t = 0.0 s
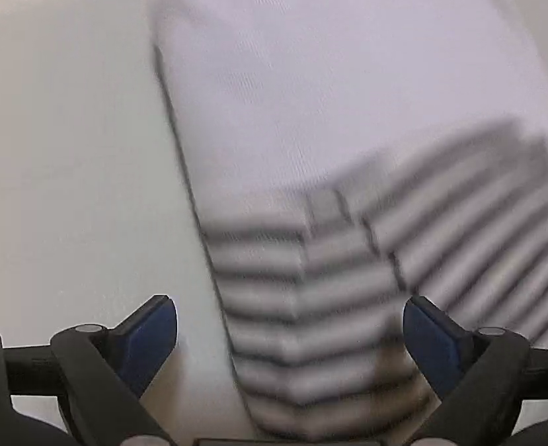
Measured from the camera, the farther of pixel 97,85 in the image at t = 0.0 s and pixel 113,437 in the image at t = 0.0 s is pixel 97,85 in the image at t = 0.0 s.
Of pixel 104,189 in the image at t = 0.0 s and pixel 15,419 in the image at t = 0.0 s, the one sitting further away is pixel 104,189 in the image at t = 0.0 s.
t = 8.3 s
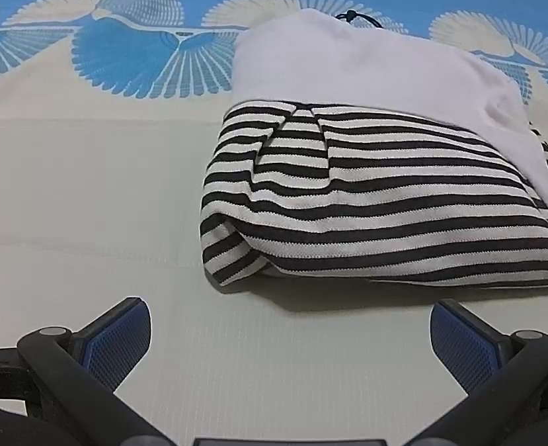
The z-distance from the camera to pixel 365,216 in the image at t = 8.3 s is 291mm.
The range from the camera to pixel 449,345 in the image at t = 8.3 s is 122mm.
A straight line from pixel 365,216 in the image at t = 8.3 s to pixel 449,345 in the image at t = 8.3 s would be 174mm long.
